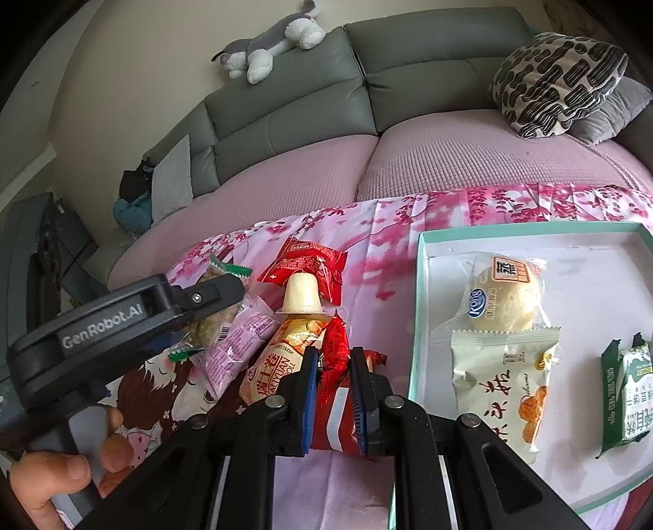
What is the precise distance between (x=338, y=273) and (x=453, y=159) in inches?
11.99

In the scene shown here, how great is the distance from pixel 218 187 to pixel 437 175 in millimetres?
1085

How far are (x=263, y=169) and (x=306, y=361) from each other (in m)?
0.840

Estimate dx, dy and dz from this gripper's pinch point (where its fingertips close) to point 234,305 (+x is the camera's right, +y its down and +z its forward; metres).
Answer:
(-0.056, -0.027, 0.005)

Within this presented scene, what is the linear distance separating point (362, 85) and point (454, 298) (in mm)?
913

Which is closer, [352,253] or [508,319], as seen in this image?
[508,319]

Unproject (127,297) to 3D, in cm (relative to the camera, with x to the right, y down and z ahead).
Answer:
(-6.9, 0.3, 6.4)

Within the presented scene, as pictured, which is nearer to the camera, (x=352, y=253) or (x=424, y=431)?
(x=424, y=431)

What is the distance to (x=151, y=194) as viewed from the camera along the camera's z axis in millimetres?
1143

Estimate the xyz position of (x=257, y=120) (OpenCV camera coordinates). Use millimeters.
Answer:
(-320, -729, 881)

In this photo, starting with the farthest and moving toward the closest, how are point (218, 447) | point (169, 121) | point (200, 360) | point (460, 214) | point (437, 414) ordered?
point (169, 121), point (460, 214), point (200, 360), point (437, 414), point (218, 447)

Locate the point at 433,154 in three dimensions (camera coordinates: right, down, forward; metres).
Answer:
(0.189, -0.247, 0.388)

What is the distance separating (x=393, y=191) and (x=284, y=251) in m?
0.231

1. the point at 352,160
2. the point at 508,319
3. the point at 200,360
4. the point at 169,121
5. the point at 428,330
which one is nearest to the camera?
the point at 508,319

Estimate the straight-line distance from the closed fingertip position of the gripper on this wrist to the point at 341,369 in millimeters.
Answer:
19

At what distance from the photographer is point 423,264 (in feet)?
0.656

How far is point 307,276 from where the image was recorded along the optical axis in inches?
8.86

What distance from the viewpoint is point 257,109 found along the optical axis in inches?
33.51

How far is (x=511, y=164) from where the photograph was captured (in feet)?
0.929

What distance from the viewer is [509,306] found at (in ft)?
0.369

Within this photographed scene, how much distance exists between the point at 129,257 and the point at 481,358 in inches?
56.51

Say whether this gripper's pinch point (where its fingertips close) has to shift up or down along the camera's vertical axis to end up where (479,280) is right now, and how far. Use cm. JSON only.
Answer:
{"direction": "up", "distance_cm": 4.1}

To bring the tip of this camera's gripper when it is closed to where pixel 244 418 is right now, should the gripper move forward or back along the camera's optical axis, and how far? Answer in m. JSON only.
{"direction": "back", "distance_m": 0.061}

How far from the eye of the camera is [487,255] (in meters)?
0.149

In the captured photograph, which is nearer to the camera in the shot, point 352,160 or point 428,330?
point 428,330

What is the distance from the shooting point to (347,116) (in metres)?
0.747

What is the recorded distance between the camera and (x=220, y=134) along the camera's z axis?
1009 millimetres
